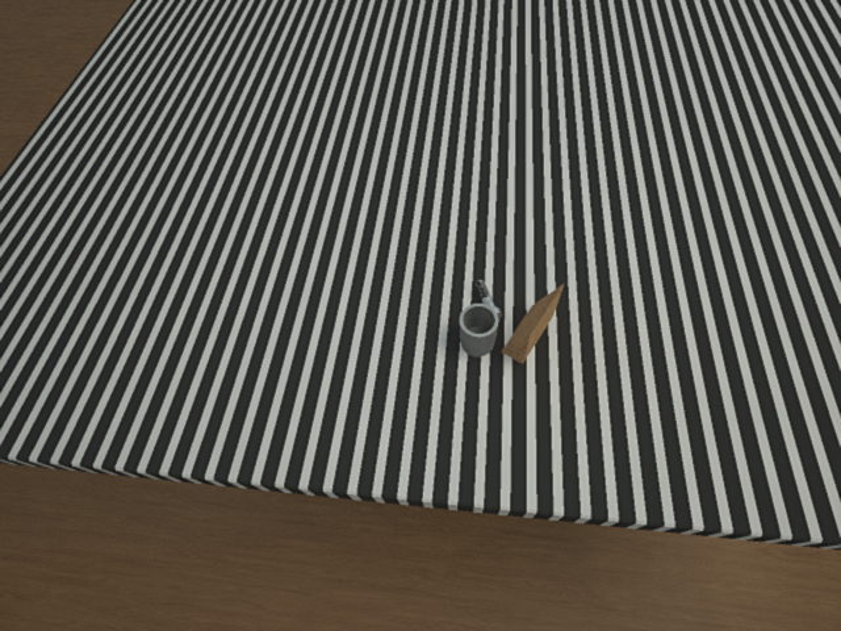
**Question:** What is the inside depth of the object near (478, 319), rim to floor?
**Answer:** 0.035 metres

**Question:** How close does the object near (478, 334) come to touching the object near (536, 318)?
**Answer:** 0.009 metres

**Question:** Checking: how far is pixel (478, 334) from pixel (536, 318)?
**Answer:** 0.052 metres

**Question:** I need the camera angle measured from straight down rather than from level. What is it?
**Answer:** 31 deg

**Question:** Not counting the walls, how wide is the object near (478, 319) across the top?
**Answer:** 0.028 metres

